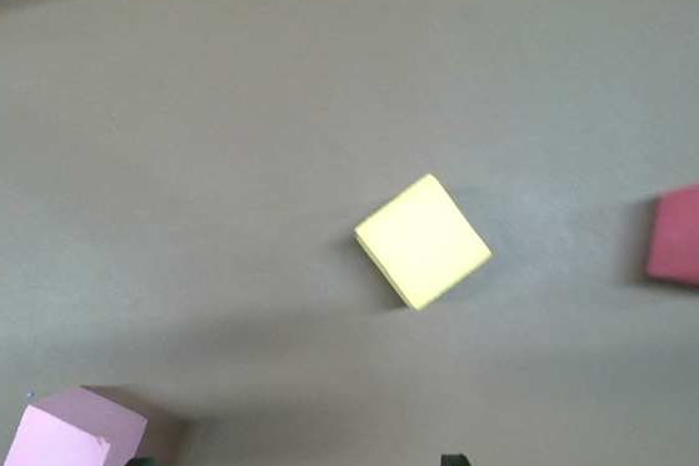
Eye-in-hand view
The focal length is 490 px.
Does a band rising from the image's bottom edge touch the pink cube seen at (692, 228) before it touches the pink block seen at (76, 439)?
=> no
Would packing the pink cube seen at (692, 228) away shrink the tally of items left of the gripper in the camera's view?
=> no
With x increasing rightward in the image, would sorting the list [the pink block seen at (76, 439), the pink cube seen at (692, 228)] by descending x leave it unchanged?
=> no
Mirror this picture across its horizontal midline: is the pink block seen at (76, 439) now right or left of centre?
=> left
